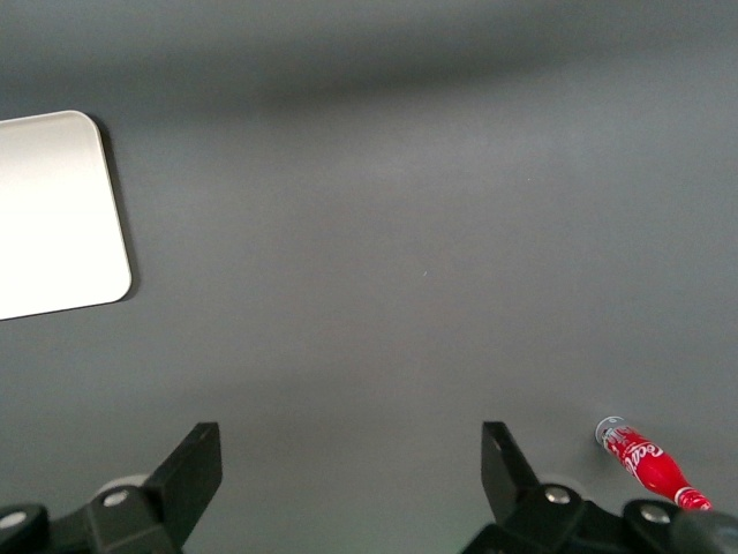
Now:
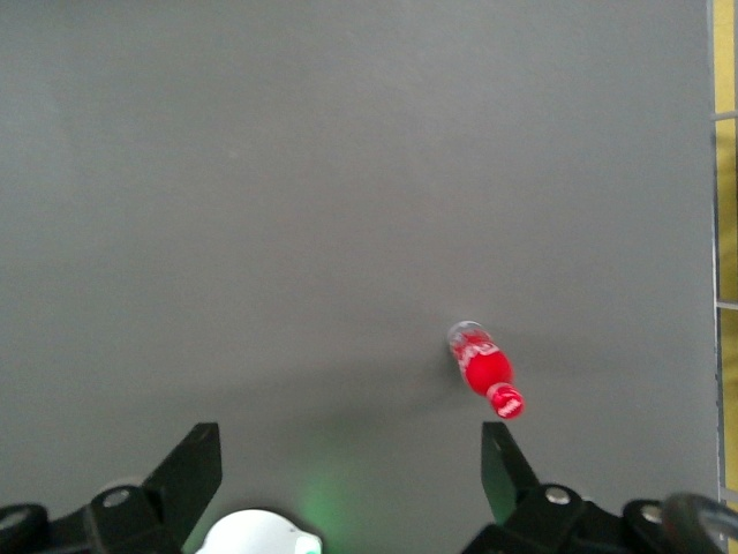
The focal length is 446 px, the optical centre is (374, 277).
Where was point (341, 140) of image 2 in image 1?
[515, 264]
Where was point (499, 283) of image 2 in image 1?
[641, 384]
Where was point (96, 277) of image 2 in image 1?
[298, 374]
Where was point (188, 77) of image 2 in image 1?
[392, 212]
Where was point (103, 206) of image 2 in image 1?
[310, 314]
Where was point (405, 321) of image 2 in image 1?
[559, 415]
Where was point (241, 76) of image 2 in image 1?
[436, 211]
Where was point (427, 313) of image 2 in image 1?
[578, 408]
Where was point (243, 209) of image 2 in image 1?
[429, 319]
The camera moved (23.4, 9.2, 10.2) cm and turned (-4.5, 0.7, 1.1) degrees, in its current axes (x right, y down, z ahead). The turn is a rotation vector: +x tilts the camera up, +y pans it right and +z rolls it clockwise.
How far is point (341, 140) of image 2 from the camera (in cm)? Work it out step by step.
Same point in image 1: (515, 264)
Lens distortion: small
With the camera's turn undone = (515, 264) rotated by (4.5, -0.7, -1.1) degrees = (509, 226)
Disparity in x = 509 - 341 = 168 px
Pixels from centre = 509 - 374 = 135 px
Depth = (focal length × move right - pixels from centre × move ahead) / disparity = (446 × 23.4 - 135 × 10.2) / 168 = (10436.4 - 1377) / 168 = 9059.4 / 168 = 53.9 cm
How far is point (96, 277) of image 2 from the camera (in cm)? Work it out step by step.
Same point in image 1: (298, 374)
Lens distortion: small
With the camera's turn undone = (298, 374) rotated by (4.5, -0.7, -1.1) degrees = (295, 339)
Disparity in x = 295 - 96 = 199 px
Pixels from centre = 295 - 374 = -79 px
Depth = (focal length × move right - pixels from centre × move ahead) / disparity = (446 × 23.4 - (-79) × 10.2) / 199 = (10436.4 - (-805.8)) / 199 = 11242.2 / 199 = 56.5 cm
